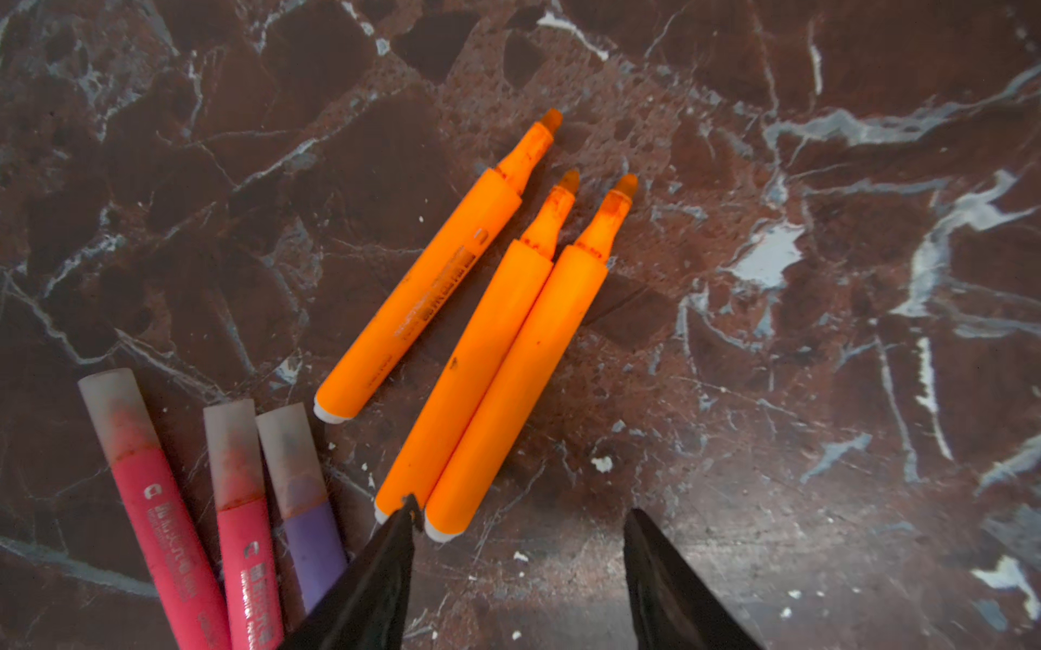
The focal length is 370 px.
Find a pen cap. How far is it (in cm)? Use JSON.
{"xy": [110, 391], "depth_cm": 15.1}
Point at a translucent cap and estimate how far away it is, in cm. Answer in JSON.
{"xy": [236, 470], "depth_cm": 13.9}
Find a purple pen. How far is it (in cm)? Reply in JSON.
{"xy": [316, 547], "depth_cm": 12.9}
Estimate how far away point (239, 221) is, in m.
0.149
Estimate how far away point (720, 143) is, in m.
0.111
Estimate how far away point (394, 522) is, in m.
0.089
